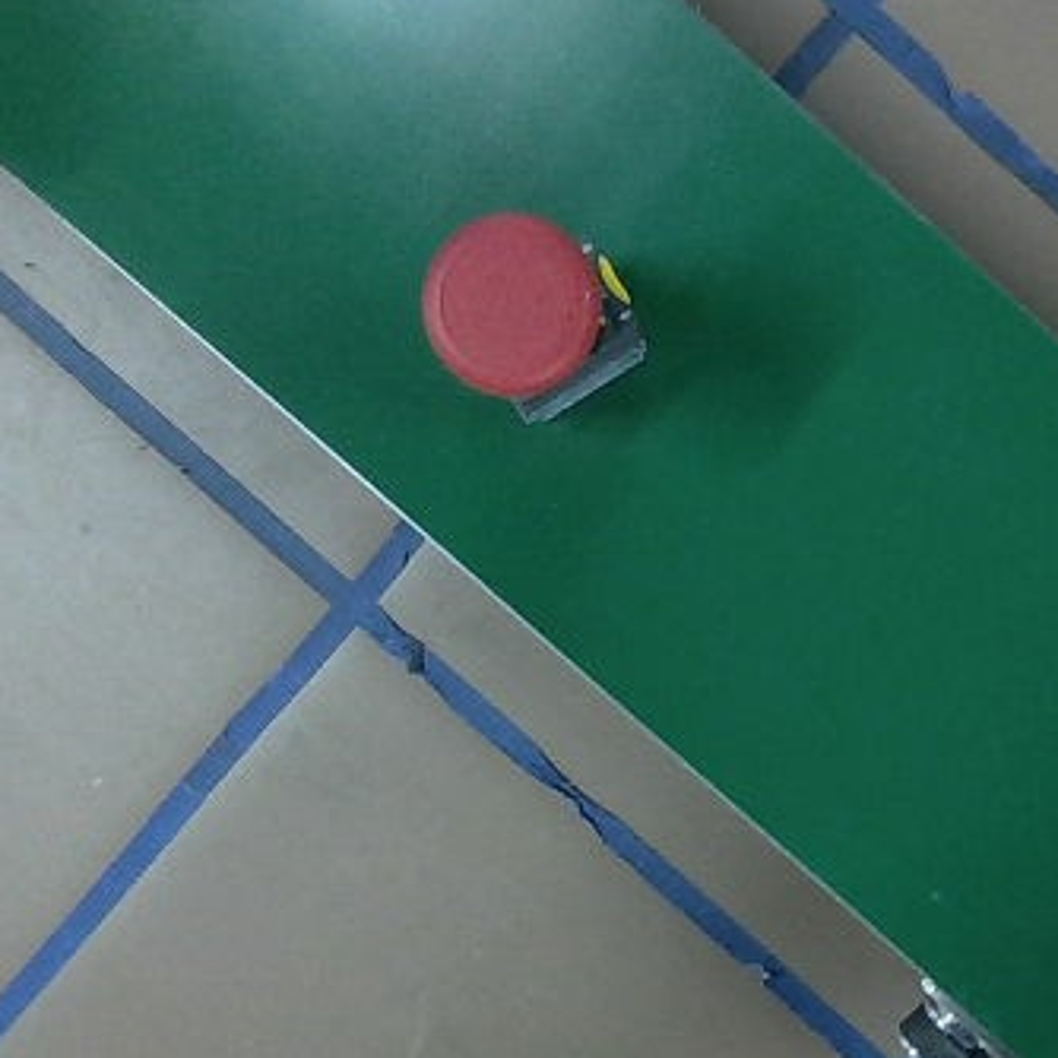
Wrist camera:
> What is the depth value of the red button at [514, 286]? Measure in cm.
33 centimetres.
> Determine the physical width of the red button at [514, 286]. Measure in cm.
4 centimetres.
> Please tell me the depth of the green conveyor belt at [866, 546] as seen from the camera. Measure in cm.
39 centimetres.
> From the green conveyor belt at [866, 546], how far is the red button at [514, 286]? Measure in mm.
118 millimetres.
